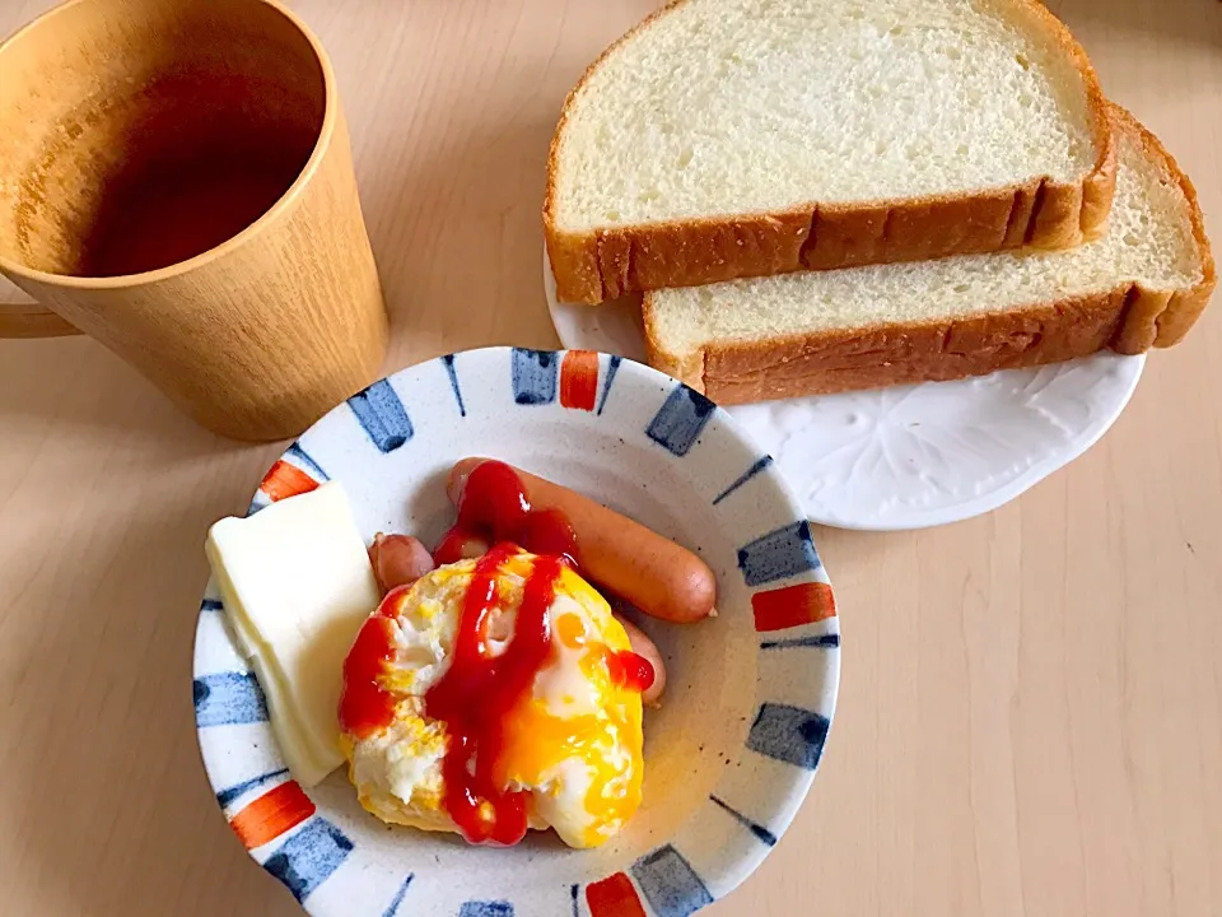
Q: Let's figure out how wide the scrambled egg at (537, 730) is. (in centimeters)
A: 6.2
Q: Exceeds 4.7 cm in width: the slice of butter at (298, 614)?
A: No
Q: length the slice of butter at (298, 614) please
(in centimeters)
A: 6.6
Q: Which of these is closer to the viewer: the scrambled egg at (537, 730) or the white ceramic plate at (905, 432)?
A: scrambled egg
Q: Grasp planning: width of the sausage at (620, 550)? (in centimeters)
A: 1.7
